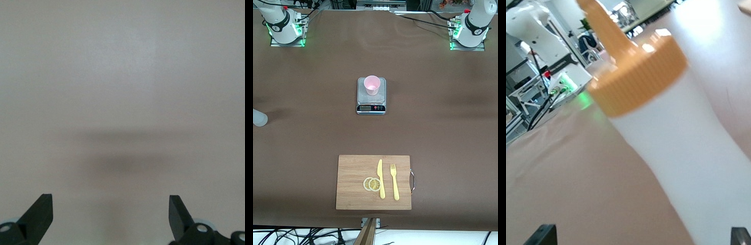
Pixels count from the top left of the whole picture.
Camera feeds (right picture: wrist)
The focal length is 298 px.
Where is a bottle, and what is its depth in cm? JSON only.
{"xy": [687, 163], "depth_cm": 15.1}
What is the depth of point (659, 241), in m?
0.266
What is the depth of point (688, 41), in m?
0.868
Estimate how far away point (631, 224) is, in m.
0.309
